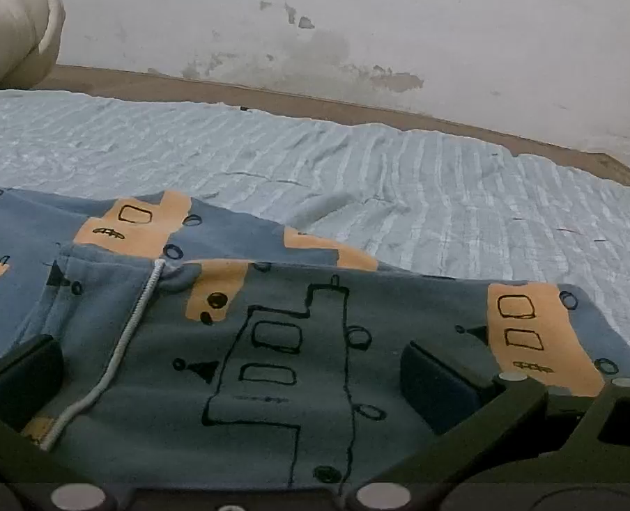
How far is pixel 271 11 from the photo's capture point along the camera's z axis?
1336mm

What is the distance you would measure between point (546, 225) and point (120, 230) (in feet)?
0.920

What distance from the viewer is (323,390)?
0.136 meters

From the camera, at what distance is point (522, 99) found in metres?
1.291

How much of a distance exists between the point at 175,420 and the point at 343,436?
0.131 feet

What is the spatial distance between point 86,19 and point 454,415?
1724mm

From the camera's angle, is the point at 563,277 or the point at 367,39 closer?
the point at 563,277

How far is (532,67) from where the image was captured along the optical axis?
125.4cm

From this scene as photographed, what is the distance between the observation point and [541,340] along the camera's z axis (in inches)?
6.77

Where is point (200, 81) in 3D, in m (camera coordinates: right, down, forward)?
(-0.308, -0.481, 1.349)

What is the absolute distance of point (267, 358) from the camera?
0.143 m

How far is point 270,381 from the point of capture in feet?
0.444

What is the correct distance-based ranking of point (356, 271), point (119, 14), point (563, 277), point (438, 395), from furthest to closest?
point (119, 14), point (563, 277), point (356, 271), point (438, 395)

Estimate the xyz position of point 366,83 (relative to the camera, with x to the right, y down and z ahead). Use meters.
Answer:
(0.149, -0.464, 1.363)

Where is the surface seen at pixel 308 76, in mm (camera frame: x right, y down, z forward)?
(-10, -496, 1386)

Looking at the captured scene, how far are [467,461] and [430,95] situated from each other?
4.535ft

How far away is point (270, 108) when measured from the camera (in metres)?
1.080

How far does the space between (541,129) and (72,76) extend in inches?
50.97

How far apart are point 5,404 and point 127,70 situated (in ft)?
5.168

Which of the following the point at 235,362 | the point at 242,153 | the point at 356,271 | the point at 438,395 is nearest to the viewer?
the point at 438,395

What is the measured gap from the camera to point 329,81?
54.33 inches

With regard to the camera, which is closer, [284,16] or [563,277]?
[563,277]
